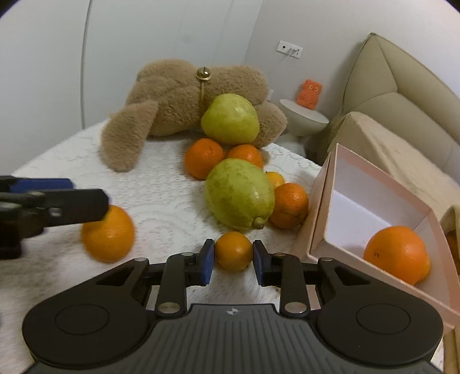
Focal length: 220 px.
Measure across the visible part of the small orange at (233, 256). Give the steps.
Real size ≈ 2.8 cm
Endpoints: (233, 231), (233, 272)
Size in pixels = 272 - 231 = 41 px
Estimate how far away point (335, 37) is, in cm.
101.3
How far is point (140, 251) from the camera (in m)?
0.150
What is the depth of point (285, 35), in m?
1.136
